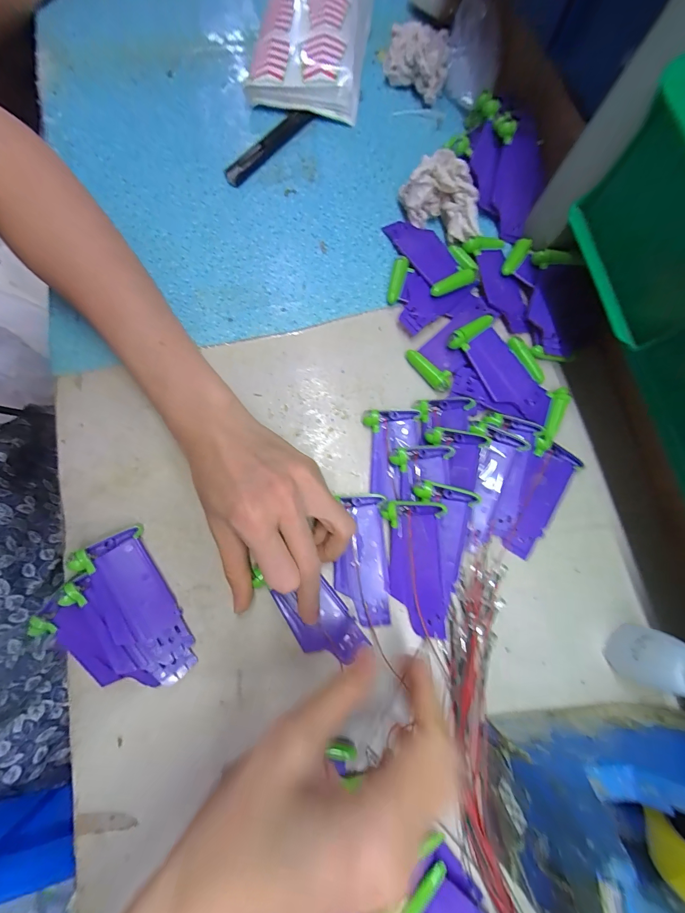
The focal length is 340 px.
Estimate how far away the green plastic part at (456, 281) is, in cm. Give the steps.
Edge pixels: (430, 290), (477, 273)
Physical size: about 4.1 cm
Apparent size = sqrt((477 - 430)^2 + (290 - 273)^2) = 50 px
Distance from the camera = focal length * physical size / apparent size = 340 * 4.1 / 50 = 27.9 cm
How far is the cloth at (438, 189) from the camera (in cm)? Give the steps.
Edge pixels: (450, 149), (450, 243)
Physical size: about 8.0 cm
Apparent size = 243 - 149 = 94 px
Distance from the camera = focal length * physical size / apparent size = 340 * 8.0 / 94 = 28.9 cm
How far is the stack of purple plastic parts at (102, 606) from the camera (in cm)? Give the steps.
Edge pixels: (99, 541), (169, 686)
Physical size: about 10.4 cm
Apparent size = sqrt((169 - 99)^2 + (686 - 541)^2) = 161 px
Distance from the camera = focal length * physical size / apparent size = 340 * 10.4 / 161 = 22.0 cm
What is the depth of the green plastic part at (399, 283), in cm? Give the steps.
Edge pixels: (405, 257), (390, 305)
Physical size: about 4.3 cm
Apparent size = sqrt((405 - 390)^2 + (305 - 257)^2) = 50 px
Distance from the camera = focal length * physical size / apparent size = 340 * 4.3 / 50 = 29.2 cm
